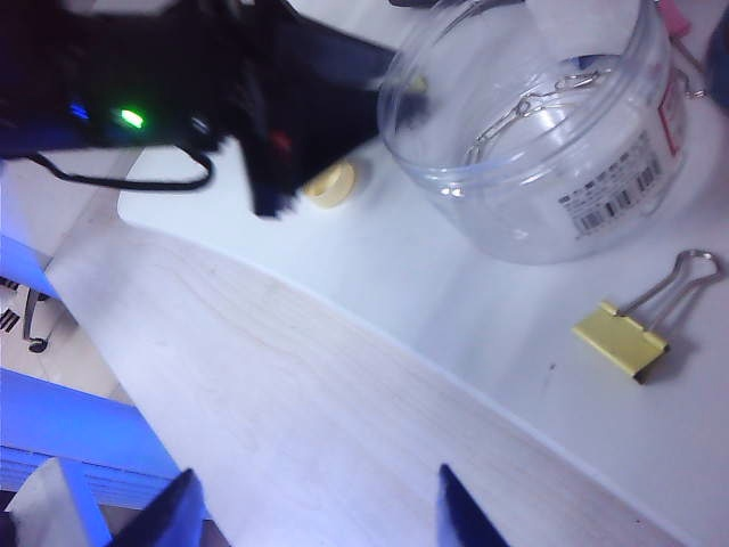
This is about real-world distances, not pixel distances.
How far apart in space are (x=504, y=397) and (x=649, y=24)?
0.428ft

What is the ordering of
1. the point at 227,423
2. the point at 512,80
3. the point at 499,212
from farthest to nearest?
the point at 227,423
the point at 512,80
the point at 499,212

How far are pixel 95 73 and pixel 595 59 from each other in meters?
0.209

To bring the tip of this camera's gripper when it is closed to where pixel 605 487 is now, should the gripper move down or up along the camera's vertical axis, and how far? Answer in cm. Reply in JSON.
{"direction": "down", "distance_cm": 3.1}

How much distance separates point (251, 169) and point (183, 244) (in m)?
0.336

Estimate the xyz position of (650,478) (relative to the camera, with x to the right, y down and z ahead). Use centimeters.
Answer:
(8.5, 6.3, 15.8)

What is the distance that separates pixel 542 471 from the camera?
232 millimetres

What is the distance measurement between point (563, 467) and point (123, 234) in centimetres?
55.6

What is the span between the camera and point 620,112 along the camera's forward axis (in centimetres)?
15.1

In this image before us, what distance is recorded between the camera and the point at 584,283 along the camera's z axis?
196 mm

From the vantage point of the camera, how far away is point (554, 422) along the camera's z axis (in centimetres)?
18.1

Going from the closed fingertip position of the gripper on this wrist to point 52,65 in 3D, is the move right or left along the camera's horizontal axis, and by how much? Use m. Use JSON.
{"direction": "left", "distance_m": 0.115}

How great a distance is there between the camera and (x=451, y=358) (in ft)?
0.710

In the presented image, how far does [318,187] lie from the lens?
313 millimetres

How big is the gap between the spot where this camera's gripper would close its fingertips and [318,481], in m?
0.223

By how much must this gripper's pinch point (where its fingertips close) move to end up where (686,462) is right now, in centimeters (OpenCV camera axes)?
(10.2, 1.9, 5.8)

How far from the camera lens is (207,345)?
1.378 feet

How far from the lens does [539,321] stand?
200 mm

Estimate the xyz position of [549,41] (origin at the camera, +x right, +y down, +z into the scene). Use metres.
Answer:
(0.078, -0.100, 0.227)

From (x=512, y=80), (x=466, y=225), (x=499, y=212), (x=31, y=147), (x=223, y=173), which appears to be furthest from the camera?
(x=223, y=173)

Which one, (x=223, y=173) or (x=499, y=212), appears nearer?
(x=499, y=212)

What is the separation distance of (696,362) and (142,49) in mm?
232

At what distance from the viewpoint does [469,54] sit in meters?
0.225

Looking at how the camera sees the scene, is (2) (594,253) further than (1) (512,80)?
No

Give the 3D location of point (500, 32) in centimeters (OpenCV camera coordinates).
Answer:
(5.5, -10.1, 22.0)

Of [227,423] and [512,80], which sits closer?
[512,80]

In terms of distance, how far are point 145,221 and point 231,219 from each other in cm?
12.7
